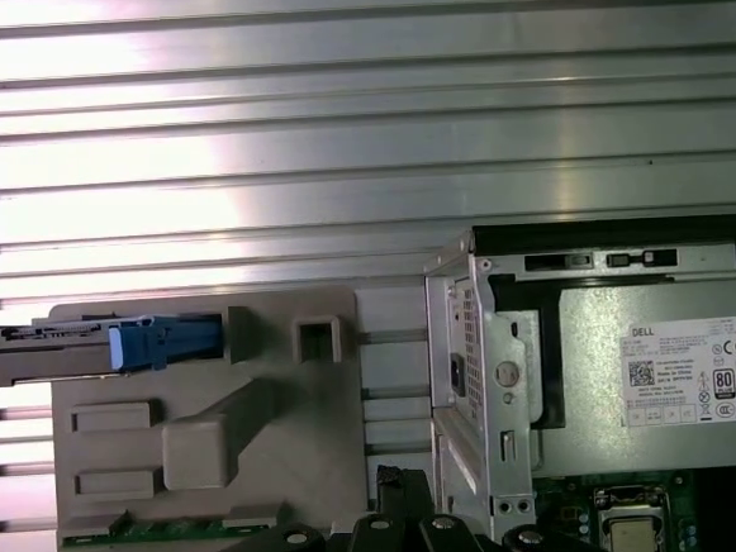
What's the distance between the disk at (44, 355) and the blue carrier at (169, 342)? In cm, please. -> Roughly 5.2 centimetres.
From the camera's viewpoint, is the blue carrier at (169, 342) closer in than the disk at (44, 355)? -> no
What's the range from the camera to the spot at pixel (14, 203)? In cm, please. -> The camera is 36.6 centimetres from the spot at pixel (14, 203).
What distance is the spot at pixel (608, 329) from the camera at? In cm, please. -> Looks like 20.1 centimetres.
Estimate the distance from the camera to the spot at pixel (138, 309). In cm, please. -> Depth: 35.6 centimetres.
in the picture how much farther away the spot at pixel (390, 63) is than the spot at pixel (677, 266)
In cm, please. -> The spot at pixel (390, 63) is farther by 17.8 centimetres.
At what distance from the camera does the spot at pixel (561, 388) appear? In cm, please. -> The depth is 18.9 centimetres.
is the spot at pixel (550, 418) closer than 9 centimetres to the camera -> no
